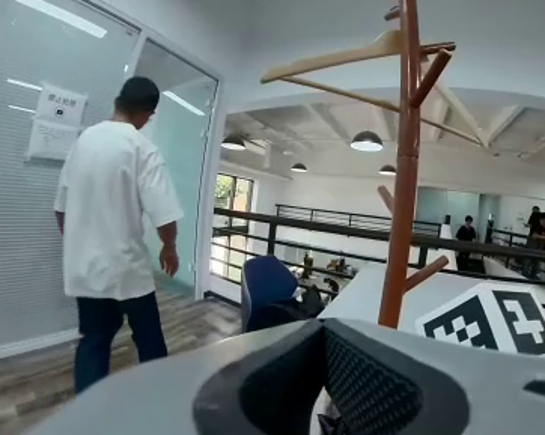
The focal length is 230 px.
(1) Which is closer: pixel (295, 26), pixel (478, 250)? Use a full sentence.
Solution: From the camera's viewpoint, the closer of pixel (295, 26) and pixel (478, 250) is pixel (478, 250).
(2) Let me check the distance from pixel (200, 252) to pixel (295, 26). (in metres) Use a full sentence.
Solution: The actual distance between pixel (200, 252) and pixel (295, 26) is close to 2.68 m.
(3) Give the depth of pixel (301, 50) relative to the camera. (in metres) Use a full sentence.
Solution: The estimated depth of pixel (301, 50) from the camera is 2.01 m.
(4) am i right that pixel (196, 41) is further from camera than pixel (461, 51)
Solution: yep
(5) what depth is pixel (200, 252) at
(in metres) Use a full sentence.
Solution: In this image, the depth of pixel (200, 252) is roughly 2.45 m.
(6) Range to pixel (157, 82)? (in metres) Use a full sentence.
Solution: Seen from the camera, pixel (157, 82) lies at a depth of 1.88 m.
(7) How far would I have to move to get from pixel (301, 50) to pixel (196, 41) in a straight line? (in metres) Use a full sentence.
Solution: In the real scene, pixel (301, 50) and pixel (196, 41) are separated by 1.07 m, point to point.
